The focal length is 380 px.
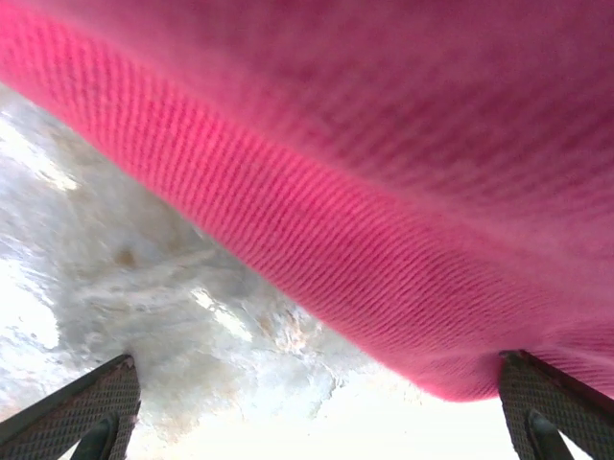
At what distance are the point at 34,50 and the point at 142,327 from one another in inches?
2.47

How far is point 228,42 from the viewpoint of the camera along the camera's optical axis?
0.062m

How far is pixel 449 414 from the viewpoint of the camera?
0.142m

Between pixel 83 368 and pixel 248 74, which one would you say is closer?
pixel 248 74

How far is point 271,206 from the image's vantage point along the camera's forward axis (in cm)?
8.1

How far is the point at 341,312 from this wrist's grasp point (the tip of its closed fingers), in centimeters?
1.5

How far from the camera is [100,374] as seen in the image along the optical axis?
3.10 inches

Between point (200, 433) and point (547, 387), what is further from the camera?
point (200, 433)

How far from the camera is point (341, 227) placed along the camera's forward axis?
0.083 meters

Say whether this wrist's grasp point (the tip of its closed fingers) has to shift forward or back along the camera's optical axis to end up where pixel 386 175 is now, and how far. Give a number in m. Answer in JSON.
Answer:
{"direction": "back", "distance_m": 0.021}

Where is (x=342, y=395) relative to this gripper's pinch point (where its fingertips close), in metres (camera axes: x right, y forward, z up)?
(0.008, 0.027, -0.018)

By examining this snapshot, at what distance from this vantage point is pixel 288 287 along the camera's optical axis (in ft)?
0.308

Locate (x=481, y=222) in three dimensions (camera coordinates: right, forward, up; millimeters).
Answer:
(36, 79, 2)

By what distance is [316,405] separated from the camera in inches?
4.72

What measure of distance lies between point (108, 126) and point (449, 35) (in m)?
0.064

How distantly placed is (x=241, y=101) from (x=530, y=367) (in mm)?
81

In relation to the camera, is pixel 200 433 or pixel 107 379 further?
pixel 200 433

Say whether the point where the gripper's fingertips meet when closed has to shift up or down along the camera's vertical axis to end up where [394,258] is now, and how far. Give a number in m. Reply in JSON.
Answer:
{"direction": "up", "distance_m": 0.028}

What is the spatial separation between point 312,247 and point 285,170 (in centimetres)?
1.9

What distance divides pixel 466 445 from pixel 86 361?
0.145 metres

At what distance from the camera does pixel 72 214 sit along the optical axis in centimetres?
8.0

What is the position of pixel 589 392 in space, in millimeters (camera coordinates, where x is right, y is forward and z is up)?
(50, 67, -29)

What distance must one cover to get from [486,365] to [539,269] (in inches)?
1.34

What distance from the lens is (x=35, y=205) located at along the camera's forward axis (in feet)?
0.253

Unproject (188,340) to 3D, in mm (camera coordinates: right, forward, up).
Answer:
(-32, 99, -29)
